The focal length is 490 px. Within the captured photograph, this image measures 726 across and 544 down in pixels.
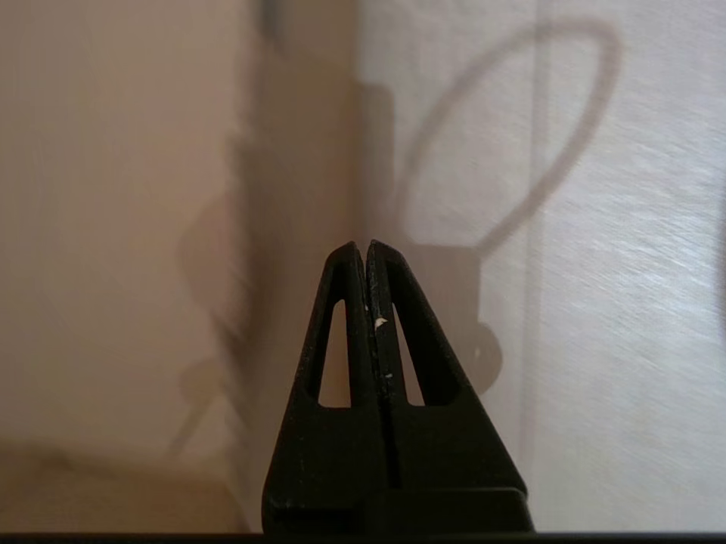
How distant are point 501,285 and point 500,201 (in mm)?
37

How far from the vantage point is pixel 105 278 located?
0.738 feet

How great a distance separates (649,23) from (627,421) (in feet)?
0.520

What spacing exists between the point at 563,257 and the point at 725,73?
8.4 cm

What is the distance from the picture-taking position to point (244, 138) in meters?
0.210

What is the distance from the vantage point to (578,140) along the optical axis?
0.662 feet

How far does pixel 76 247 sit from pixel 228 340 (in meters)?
0.087

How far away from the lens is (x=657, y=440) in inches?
8.40

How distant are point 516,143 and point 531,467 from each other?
0.144 m

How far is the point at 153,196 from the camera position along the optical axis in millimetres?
220

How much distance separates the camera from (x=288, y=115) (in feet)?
0.680

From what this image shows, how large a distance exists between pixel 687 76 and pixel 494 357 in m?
0.131

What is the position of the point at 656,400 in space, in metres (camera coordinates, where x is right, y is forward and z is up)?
(0.121, 0.211, -0.053)

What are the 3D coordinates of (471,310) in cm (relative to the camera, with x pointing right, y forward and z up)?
(4.8, 22.2, -1.7)

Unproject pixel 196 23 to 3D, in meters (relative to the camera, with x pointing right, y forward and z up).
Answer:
(-0.076, 0.216, 0.114)

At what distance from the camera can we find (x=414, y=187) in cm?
21.8

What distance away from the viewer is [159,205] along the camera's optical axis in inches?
8.69

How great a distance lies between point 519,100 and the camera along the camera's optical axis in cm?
20.4
